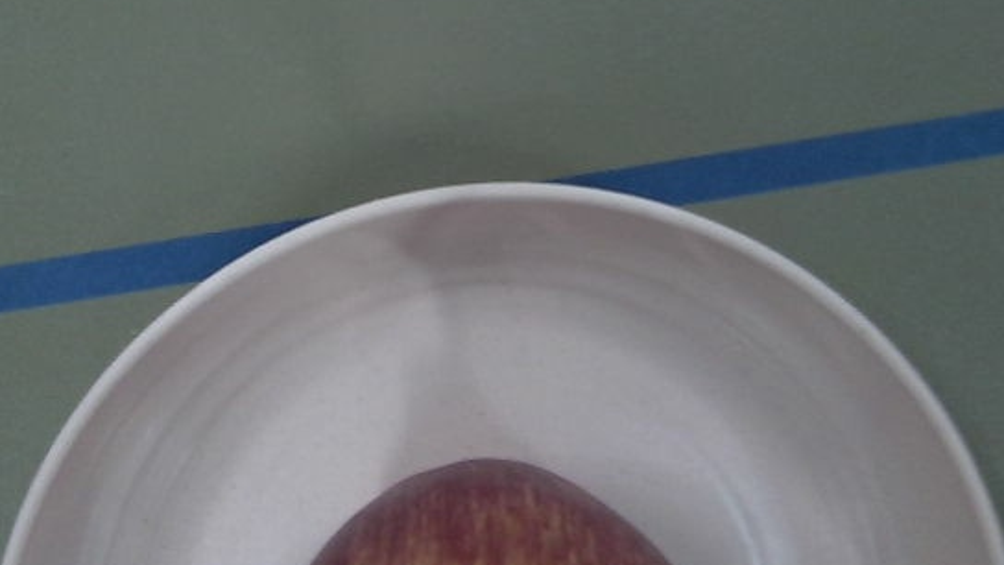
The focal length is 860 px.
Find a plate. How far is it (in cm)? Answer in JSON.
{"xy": [606, 338], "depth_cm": 17.9}
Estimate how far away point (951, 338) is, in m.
0.186
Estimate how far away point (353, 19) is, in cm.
18.3
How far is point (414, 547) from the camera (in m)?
0.133
